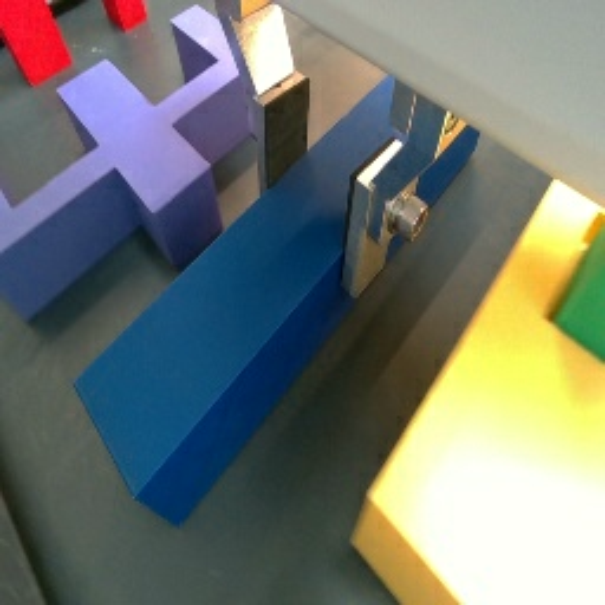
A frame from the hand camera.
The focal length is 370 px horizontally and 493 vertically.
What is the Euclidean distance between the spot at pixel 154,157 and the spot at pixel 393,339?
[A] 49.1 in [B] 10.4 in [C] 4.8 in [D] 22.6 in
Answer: C
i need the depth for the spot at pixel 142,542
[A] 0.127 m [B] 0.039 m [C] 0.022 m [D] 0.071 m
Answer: A
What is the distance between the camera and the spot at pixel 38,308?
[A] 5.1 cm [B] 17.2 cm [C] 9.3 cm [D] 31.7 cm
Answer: B
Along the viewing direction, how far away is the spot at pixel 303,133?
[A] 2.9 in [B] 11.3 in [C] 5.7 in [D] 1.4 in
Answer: C
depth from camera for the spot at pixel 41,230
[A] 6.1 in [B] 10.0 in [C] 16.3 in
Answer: A
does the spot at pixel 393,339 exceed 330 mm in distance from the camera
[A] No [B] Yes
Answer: A
